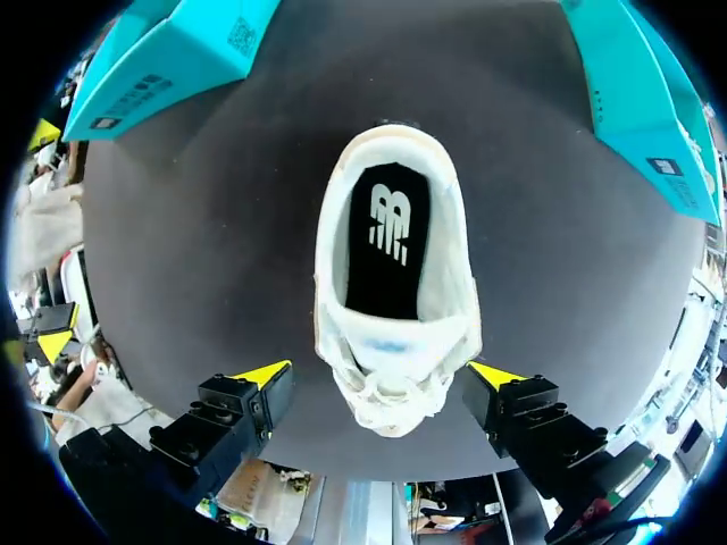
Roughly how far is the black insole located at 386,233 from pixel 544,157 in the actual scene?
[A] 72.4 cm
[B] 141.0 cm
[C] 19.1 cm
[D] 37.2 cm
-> [C] 19.1 cm
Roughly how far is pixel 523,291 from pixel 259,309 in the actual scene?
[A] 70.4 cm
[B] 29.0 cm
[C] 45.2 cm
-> [B] 29.0 cm
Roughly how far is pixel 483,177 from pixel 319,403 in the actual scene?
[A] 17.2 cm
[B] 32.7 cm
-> [B] 32.7 cm
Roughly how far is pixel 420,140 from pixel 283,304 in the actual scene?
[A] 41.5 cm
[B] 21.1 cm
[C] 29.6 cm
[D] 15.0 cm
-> [B] 21.1 cm
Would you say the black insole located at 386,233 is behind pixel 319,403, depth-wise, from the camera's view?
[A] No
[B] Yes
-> [A] No
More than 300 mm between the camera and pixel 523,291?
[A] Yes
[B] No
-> [B] No
